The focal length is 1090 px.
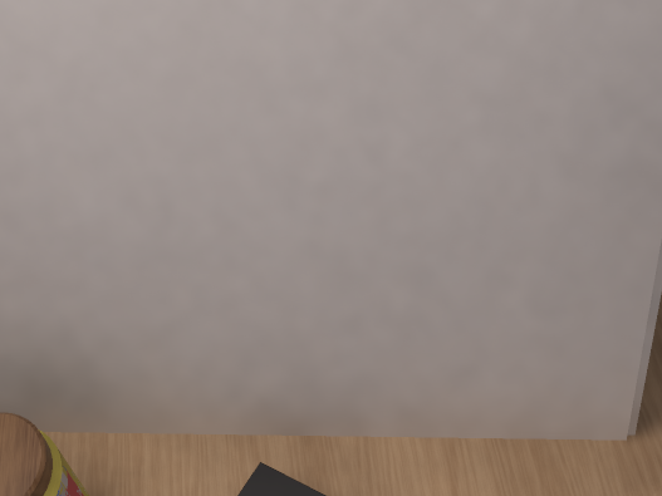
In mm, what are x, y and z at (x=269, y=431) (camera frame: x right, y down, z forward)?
(-40, 119, 702)

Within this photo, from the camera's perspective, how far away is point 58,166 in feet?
1.678

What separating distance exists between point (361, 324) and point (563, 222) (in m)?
0.134

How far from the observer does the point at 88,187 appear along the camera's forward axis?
1.714ft

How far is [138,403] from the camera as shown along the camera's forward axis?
68.7 centimetres

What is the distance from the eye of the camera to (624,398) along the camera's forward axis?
636 millimetres

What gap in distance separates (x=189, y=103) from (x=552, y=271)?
202 mm

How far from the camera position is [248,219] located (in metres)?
0.532

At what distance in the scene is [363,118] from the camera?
472mm

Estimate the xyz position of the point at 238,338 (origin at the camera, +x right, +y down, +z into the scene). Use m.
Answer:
(-0.053, 0.052, 0.618)

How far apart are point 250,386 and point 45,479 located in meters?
0.140

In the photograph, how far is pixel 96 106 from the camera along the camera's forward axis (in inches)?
18.81

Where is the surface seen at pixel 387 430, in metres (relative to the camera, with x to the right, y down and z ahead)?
(0.036, 0.115, 0.688)

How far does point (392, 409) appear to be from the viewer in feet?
2.191

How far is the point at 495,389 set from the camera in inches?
25.19
